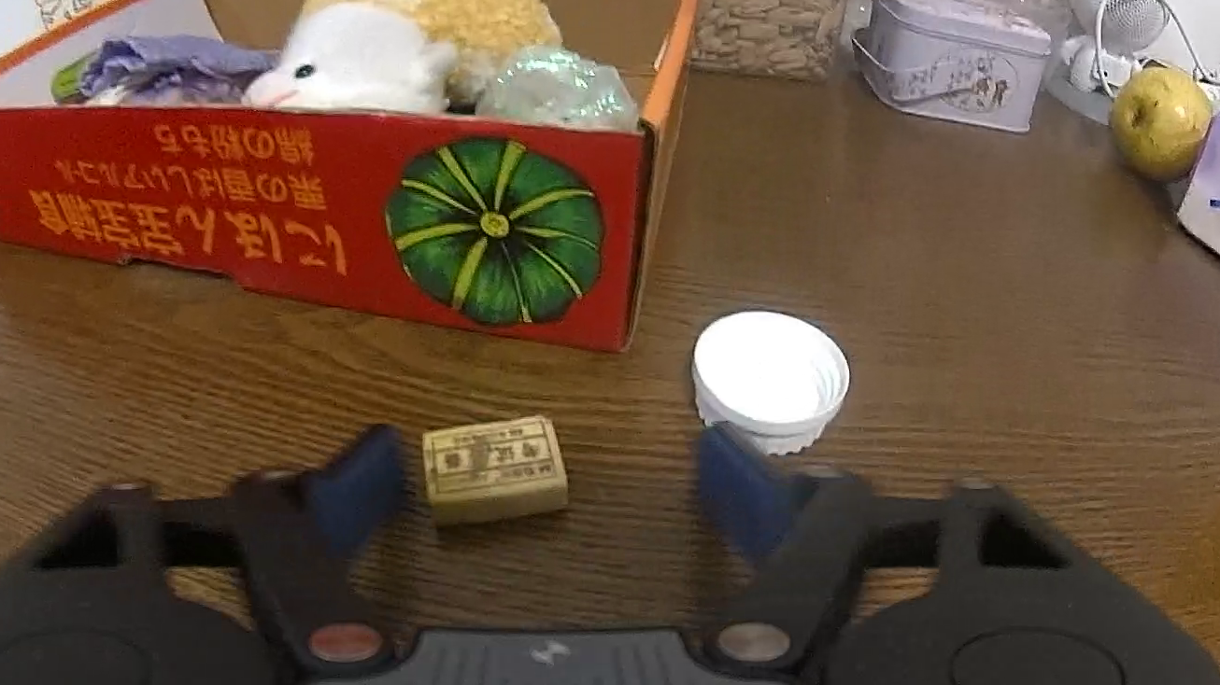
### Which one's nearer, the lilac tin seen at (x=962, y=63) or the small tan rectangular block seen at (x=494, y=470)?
The small tan rectangular block.

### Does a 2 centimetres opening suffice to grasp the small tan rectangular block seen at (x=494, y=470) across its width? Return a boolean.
False

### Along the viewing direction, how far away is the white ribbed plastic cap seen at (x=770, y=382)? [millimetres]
166 millimetres.

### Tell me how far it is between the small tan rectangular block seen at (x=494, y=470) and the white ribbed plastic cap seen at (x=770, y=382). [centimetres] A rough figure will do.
7 centimetres.

